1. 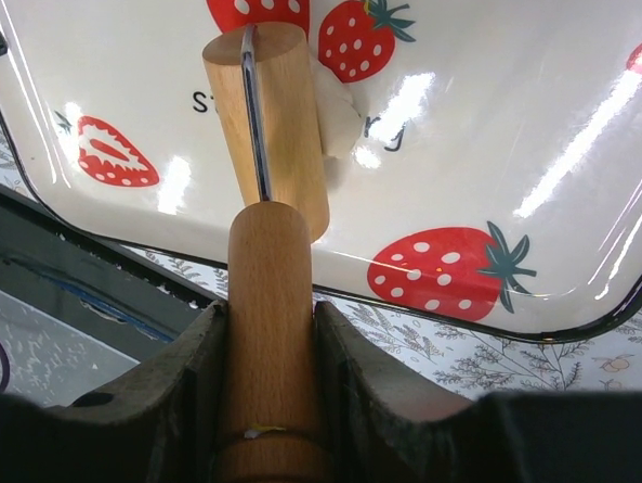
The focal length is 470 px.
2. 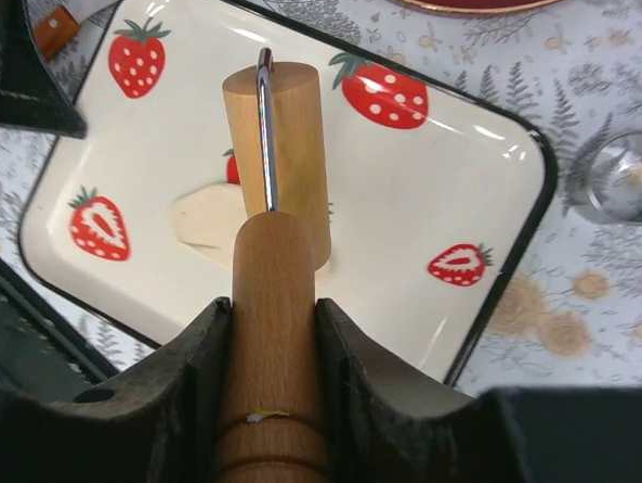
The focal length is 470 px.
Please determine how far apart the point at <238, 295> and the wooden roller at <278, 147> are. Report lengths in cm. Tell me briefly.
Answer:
Close to 7.3cm.
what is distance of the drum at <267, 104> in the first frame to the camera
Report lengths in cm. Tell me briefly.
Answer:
About 17.2cm from the camera.
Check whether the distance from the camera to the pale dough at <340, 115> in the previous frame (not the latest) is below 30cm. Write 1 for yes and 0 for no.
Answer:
1
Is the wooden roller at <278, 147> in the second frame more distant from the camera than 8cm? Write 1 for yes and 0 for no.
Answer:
1
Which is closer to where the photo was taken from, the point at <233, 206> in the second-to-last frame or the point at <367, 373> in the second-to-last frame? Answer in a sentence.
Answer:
It looks like the point at <367, 373> in the second-to-last frame is nearer.
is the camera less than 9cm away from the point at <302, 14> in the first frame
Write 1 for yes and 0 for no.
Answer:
0
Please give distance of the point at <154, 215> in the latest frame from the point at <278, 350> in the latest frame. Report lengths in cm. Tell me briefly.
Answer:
~27.6cm
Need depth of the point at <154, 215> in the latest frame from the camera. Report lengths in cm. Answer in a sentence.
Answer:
That's 36.3cm.
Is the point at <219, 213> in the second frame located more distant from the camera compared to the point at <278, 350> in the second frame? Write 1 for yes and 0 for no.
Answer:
1
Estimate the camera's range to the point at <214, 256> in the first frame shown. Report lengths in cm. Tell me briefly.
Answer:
Roughly 30.4cm.
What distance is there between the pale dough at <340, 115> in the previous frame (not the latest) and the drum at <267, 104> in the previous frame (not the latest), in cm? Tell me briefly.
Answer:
Around 5.5cm.
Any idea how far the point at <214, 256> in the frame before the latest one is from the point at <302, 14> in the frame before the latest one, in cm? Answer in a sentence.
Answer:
They're about 16.2cm apart.
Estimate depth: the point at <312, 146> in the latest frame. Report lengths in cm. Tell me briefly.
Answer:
Looks like 19.9cm.
